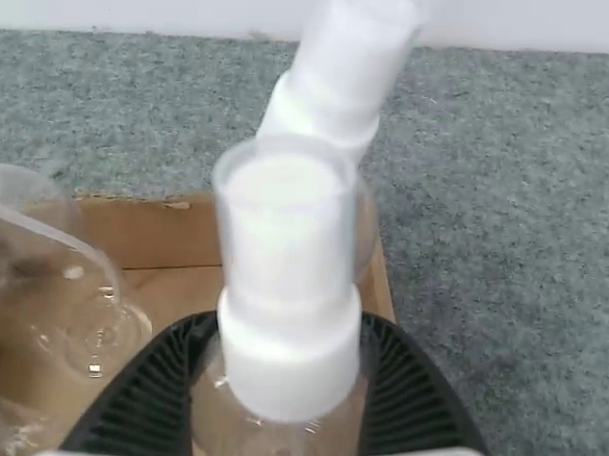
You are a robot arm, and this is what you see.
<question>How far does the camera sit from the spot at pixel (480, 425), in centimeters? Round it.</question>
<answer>19 centimeters</answer>
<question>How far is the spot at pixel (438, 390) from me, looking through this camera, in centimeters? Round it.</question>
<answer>9 centimeters</answer>
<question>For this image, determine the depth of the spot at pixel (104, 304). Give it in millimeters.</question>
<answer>201 millimeters</answer>
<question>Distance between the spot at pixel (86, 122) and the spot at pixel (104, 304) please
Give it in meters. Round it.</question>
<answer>0.11 meters</answer>
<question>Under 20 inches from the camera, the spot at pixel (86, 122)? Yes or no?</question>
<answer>Yes</answer>
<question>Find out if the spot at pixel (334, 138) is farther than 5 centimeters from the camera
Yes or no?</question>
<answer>Yes</answer>
